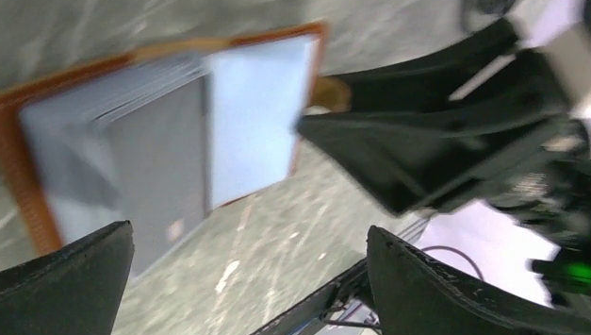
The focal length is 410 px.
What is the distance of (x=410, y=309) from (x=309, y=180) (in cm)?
23.8

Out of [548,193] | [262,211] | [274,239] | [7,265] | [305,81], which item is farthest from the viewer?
[274,239]

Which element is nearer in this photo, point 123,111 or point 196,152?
point 123,111

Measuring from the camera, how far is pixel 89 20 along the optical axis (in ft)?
0.450

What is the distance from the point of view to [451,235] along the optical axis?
0.854m

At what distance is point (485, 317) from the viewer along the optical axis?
7.2 cm

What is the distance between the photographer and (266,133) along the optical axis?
220mm

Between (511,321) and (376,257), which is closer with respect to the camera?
(511,321)

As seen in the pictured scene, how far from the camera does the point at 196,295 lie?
29.3 cm

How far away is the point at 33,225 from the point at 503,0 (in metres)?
0.481

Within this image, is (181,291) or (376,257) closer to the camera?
(376,257)

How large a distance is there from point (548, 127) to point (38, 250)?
0.233 metres

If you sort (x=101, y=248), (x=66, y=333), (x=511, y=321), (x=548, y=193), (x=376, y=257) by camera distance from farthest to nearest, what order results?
(x=548, y=193) → (x=376, y=257) → (x=101, y=248) → (x=66, y=333) → (x=511, y=321)

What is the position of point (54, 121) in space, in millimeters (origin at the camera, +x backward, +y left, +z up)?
(-131, 81, 16)

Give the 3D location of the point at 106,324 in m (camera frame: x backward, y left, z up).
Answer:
(-0.120, 0.059, -0.049)

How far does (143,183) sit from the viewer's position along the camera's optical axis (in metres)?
0.160

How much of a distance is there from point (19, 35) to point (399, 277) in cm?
13.6

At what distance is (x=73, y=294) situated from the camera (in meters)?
0.098

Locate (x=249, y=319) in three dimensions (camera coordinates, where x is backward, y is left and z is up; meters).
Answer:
(-0.400, 0.047, -0.153)

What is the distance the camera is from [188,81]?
15.8 cm

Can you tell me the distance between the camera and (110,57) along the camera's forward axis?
0.150 m

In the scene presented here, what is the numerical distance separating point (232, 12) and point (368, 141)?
9.6cm

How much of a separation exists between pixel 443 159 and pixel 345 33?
105 millimetres
